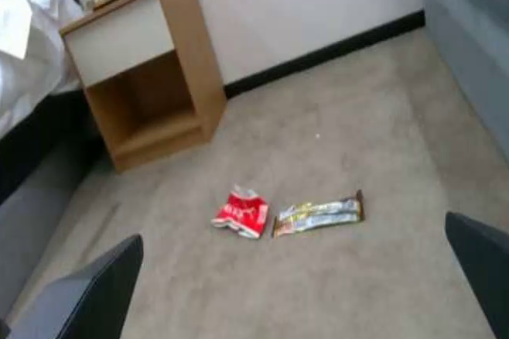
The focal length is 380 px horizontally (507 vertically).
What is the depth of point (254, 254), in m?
0.842
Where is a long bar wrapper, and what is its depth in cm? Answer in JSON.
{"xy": [302, 217], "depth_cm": 86.9}
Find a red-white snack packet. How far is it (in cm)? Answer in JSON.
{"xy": [243, 214], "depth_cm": 95.0}
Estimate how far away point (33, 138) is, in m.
1.230
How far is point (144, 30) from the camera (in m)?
1.251
